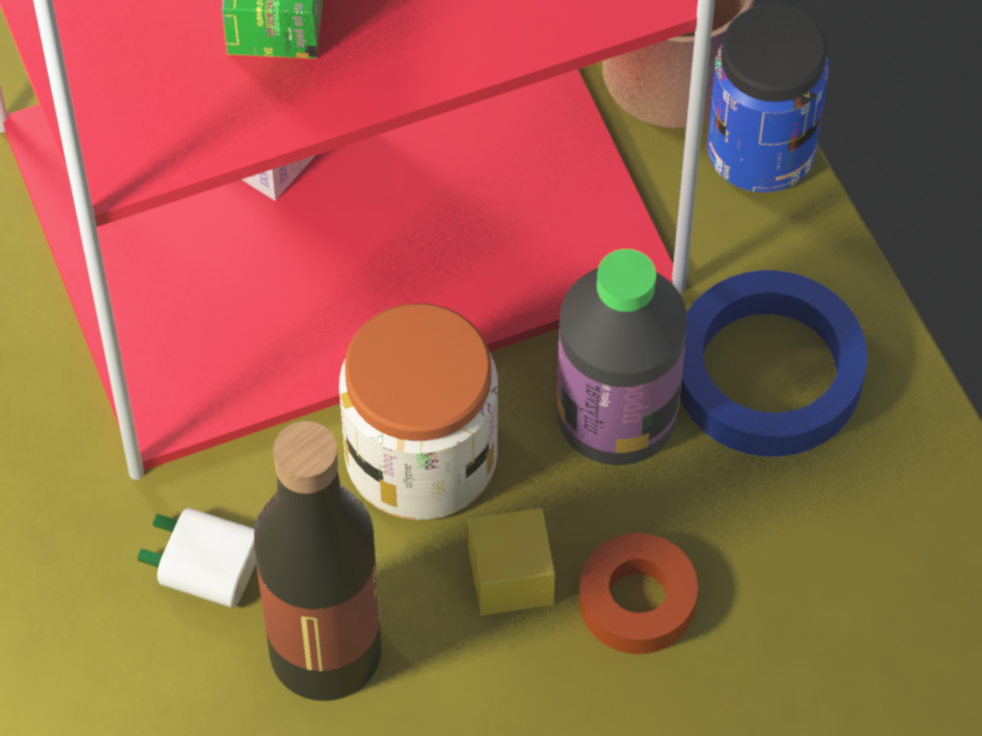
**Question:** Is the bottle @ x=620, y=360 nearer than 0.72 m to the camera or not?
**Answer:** no

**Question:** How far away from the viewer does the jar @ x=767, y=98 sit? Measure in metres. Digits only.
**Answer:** 1.87

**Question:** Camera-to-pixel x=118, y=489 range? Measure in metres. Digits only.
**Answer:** 1.87

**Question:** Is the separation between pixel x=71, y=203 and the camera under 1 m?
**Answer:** no

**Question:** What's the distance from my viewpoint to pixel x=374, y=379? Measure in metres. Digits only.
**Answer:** 1.78

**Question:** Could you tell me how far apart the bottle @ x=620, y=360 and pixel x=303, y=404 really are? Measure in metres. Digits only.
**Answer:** 0.20

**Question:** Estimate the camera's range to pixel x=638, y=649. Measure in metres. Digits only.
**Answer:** 1.81

